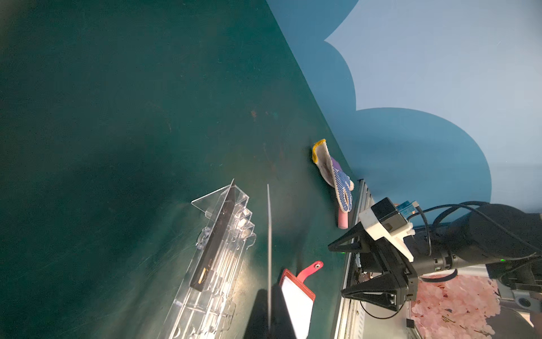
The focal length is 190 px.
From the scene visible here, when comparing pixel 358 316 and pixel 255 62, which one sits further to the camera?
pixel 358 316

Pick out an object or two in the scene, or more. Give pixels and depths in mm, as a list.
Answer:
- dark credit card [217, 239]: 168 mm
- pink cylinder [342, 220]: 497 mm
- dotted work glove [337, 175]: 476 mm

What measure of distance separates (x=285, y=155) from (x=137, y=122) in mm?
259

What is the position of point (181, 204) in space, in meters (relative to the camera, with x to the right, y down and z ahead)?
(-0.105, 0.029, 0.231)

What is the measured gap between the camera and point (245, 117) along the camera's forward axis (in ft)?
1.10

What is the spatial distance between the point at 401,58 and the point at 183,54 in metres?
0.52

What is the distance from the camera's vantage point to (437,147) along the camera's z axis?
0.56m

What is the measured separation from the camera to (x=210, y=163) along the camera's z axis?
0.27 meters

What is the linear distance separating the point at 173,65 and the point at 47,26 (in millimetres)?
113

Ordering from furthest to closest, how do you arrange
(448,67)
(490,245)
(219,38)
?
(448,67), (219,38), (490,245)

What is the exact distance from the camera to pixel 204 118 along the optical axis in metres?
0.28

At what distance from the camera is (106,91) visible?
199 millimetres

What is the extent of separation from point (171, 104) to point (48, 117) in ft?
0.37

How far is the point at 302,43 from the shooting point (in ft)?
1.73

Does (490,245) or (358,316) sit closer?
(490,245)

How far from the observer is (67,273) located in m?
0.16

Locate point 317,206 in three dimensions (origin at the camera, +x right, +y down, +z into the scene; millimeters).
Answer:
(116, 59, 443)

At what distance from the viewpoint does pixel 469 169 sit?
1.862 feet
